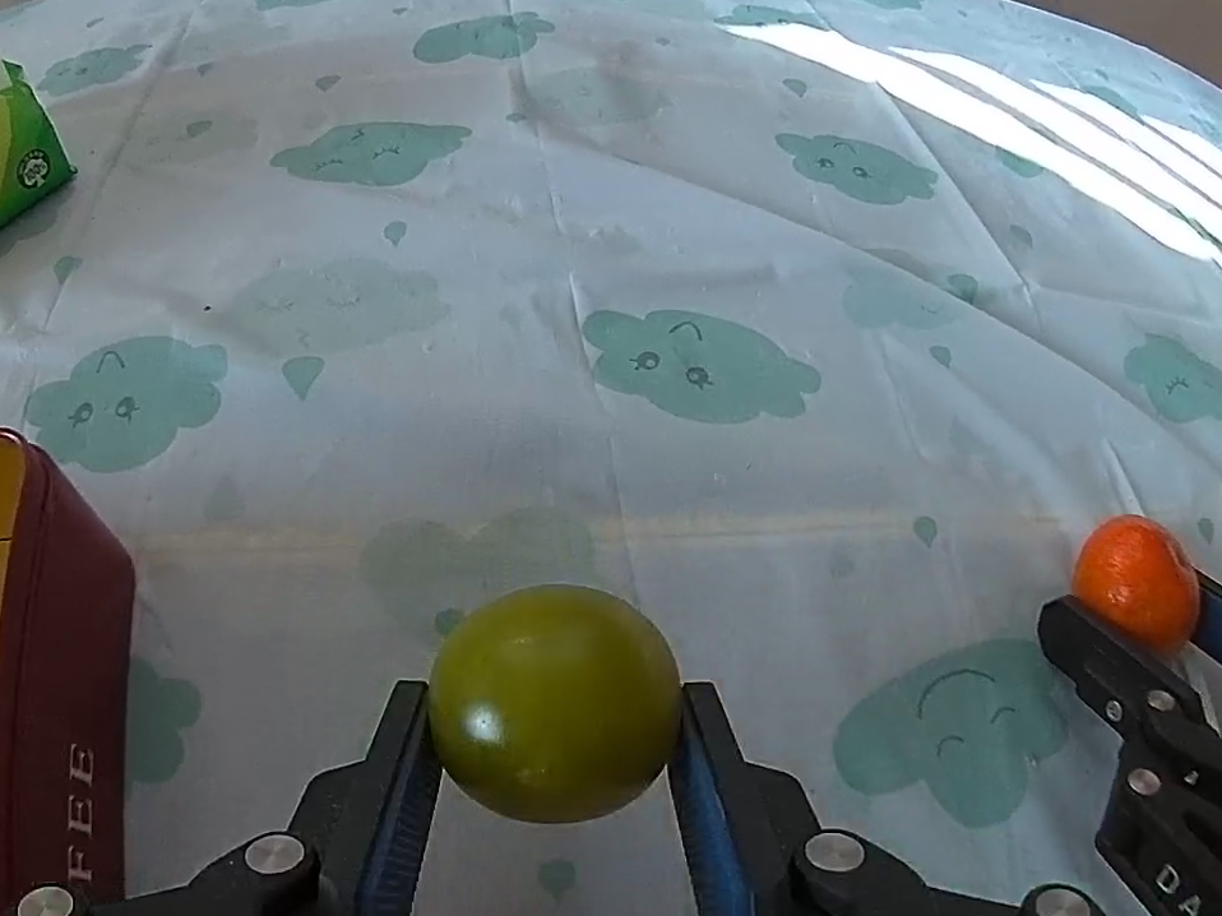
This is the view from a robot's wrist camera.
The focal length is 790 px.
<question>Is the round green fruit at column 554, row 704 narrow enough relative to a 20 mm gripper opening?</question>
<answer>no</answer>
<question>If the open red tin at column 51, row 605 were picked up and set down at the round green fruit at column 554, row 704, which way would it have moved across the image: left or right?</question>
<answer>right</answer>
